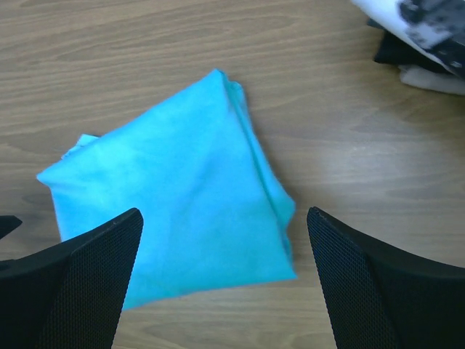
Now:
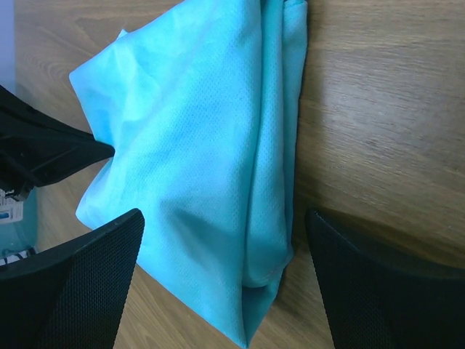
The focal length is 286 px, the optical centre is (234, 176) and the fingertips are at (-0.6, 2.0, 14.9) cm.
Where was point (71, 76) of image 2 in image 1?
[40, 177]
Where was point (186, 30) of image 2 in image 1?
[176, 117]
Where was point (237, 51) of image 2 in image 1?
[229, 115]
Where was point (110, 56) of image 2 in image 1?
[91, 154]
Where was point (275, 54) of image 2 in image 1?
[242, 113]
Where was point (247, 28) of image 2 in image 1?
[230, 104]
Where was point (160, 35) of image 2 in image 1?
[148, 127]
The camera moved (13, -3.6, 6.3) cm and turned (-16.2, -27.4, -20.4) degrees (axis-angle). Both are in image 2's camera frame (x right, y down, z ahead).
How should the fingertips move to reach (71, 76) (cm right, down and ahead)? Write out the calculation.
In image 1: (40, 177)
Lens distortion: small
With the camera's turn undone = (40, 177) rotated by (16.2, 27.4, 20.4) degrees = (216, 62)
Parallax in x = 216 - 71 = 145 px
Pixels from centre = 216 - 234 = -18 px
Depth = (focal length * move right - pixels from centre * move ahead) / parallax = (286 * 13 - (-18) * 6.3) / 145 = (3718 - (-113.4)) / 145 = 3831.4 / 145 = 26.4 cm
Right of the camera: about -15.2 cm
Down from the camera: about -9.3 cm
From the fingertips = (right, down, depth) - fingertips = (-15.2, -9.3, 26.4) - (-0.6, 2.0, 14.9) = (-14.6, -11.3, 11.5) cm
Between the fingers? no
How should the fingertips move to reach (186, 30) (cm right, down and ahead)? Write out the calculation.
In image 1: (176, 117)
Lens distortion: small
With the camera's turn undone = (176, 117) rotated by (16.2, 27.4, 20.4) degrees = (360, 28)
Parallax in x = 360 - 186 = 174 px
Pixels from centre = 360 - 234 = 126 px
Depth = (focal length * move right - pixels from centre * move ahead) / parallax = (286 * 13 - 126 * 6.3) / 174 = (3718 - 793.8) / 174 = 2924.2 / 174 = 16.8 cm
Right of the camera = (x - centre x) * depth / focal length = (186 - 234) * 16.8 / 286 = -2.8 cm
Down from the camera = (y - centre y) * depth / focal length = (30 - 176) * 16.8 / 286 = -8.6 cm
From the fingertips = (right, down, depth) - fingertips = (-2.8, -8.6, 16.8) - (-0.6, 2.0, 14.9) = (-2.2, -10.6, 1.9) cm
Between the fingers? no
